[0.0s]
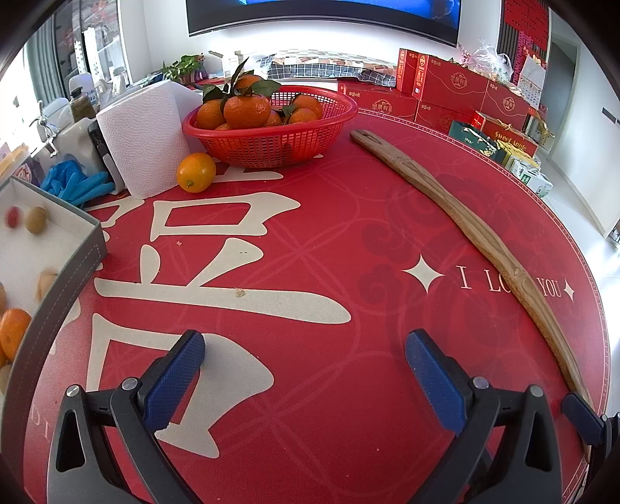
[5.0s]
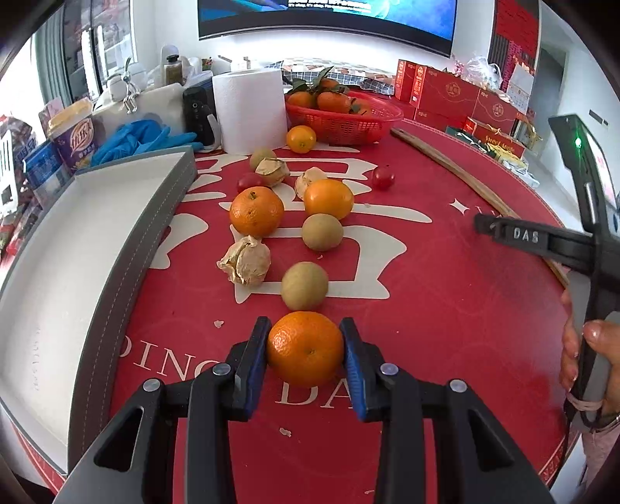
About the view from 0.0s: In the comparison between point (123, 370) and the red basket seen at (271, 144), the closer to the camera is point (123, 370).
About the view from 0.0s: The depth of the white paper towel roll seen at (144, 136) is 14.3 cm.
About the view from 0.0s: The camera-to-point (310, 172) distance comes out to 19.8 cm.
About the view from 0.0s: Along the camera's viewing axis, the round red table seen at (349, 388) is 9.9 cm out.
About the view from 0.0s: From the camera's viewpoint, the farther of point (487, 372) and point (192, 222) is point (192, 222).
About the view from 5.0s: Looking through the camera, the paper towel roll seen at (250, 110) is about 21.0 cm away.
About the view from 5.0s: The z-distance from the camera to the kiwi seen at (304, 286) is 12.3 cm.
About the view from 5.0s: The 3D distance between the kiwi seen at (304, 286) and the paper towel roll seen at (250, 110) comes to 20.3 cm.
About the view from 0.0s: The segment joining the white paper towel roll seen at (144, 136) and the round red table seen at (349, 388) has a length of 22.9 cm.
